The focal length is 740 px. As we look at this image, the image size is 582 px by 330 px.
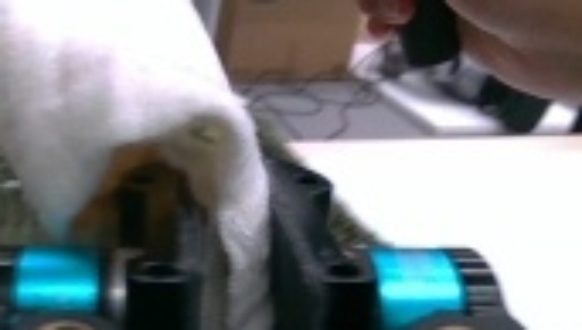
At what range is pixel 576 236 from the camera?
1.925 ft

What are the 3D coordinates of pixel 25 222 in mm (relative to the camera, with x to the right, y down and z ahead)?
(-162, 35, 431)

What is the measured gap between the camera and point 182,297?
7.7cm

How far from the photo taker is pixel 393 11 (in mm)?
313

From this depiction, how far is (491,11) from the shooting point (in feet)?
0.929

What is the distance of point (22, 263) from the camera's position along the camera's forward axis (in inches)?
3.14

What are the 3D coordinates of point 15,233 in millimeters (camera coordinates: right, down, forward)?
(-164, 40, 419)

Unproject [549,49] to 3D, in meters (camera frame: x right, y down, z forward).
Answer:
(0.087, -0.040, 0.280)

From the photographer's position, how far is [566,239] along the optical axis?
22.67 inches

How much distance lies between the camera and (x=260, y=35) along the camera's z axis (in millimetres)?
2664

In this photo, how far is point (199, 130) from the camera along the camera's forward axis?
0.316 feet

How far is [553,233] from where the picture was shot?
583 mm

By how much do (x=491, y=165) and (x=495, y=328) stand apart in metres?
0.620
